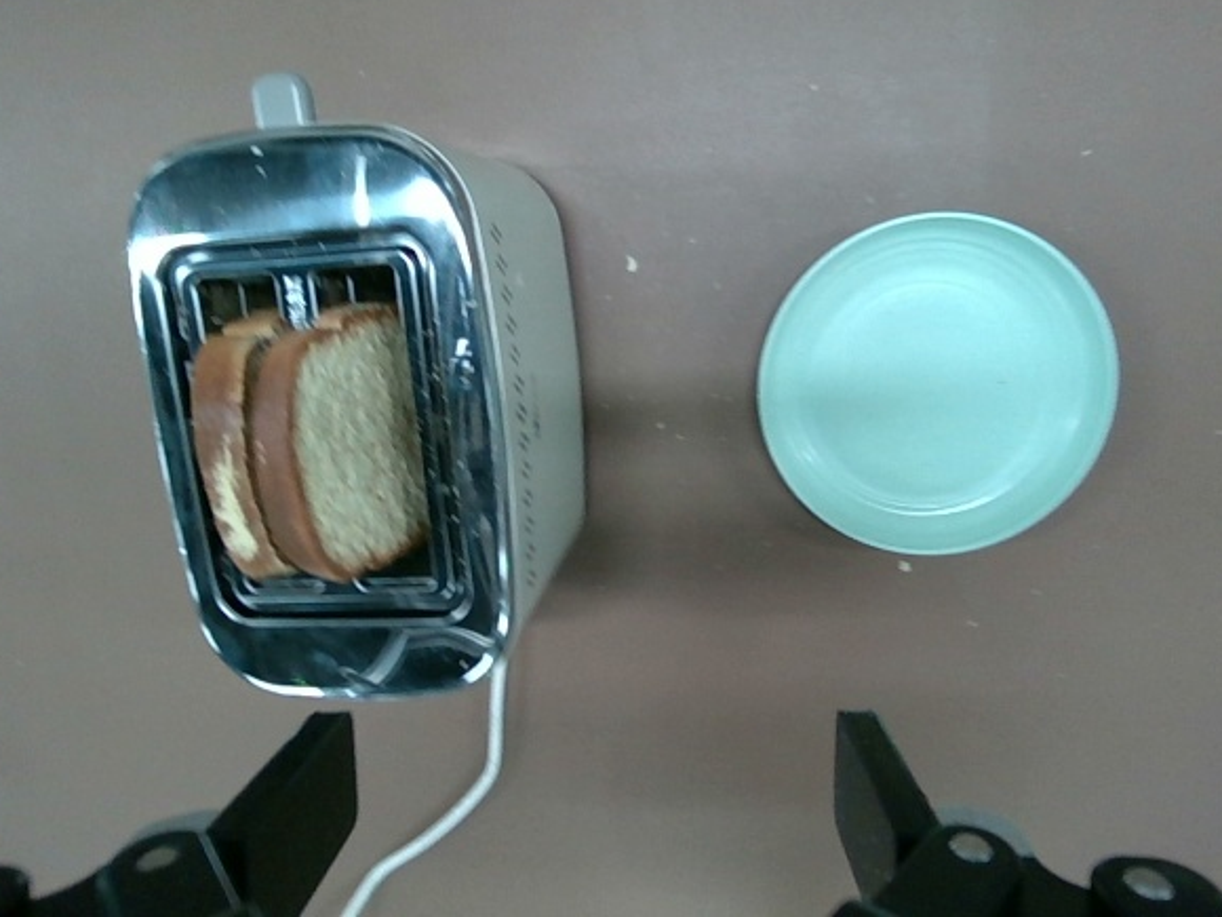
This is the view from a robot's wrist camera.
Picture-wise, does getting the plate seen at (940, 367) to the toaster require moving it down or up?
up
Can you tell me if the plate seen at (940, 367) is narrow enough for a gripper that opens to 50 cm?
yes
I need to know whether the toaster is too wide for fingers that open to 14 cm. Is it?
yes
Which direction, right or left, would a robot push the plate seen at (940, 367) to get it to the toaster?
left
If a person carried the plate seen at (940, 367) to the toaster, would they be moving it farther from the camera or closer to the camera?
closer
